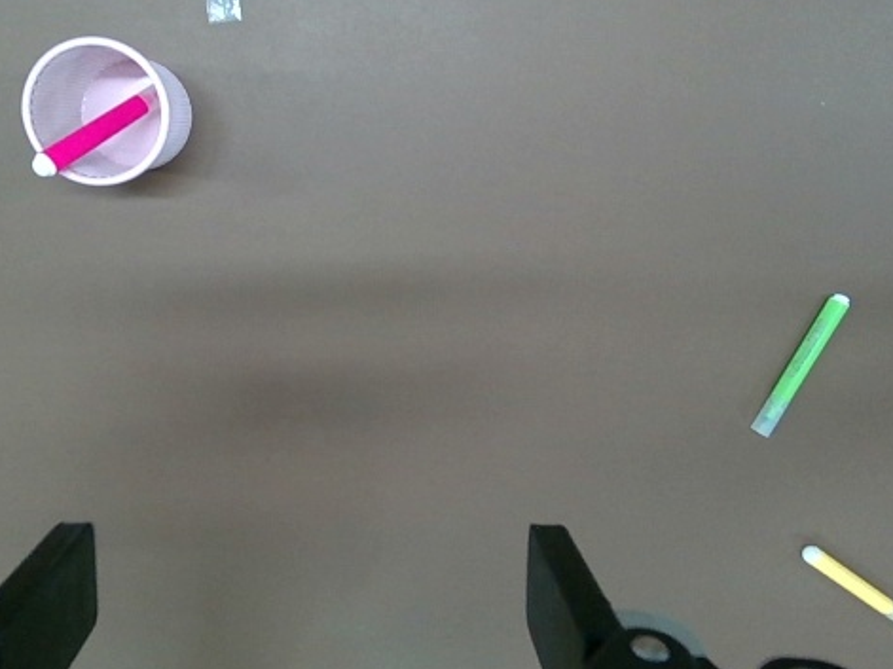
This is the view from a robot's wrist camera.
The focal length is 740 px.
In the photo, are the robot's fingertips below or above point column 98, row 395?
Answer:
The robot's fingertips appear below point column 98, row 395 in the photo.
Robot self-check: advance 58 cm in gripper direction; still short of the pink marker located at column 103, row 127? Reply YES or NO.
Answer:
NO
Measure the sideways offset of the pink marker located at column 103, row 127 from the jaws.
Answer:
16.0 cm to the left, approximately.
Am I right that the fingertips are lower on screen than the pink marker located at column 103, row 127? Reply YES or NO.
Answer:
YES.
